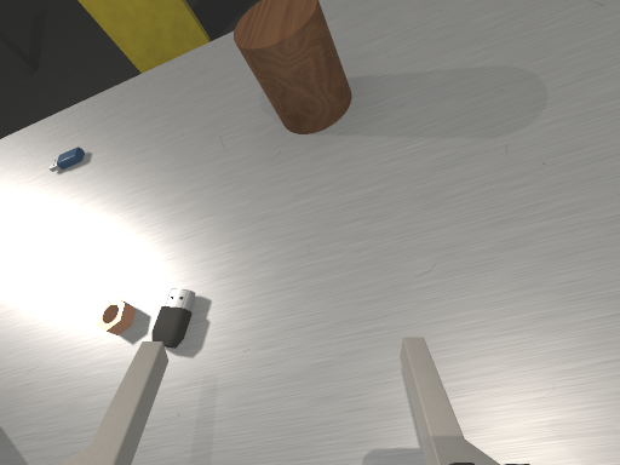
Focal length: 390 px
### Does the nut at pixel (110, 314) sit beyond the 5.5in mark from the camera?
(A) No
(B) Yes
B

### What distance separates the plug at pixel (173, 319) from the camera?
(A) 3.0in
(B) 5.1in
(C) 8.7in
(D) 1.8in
C

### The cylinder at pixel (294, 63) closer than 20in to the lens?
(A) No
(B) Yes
B

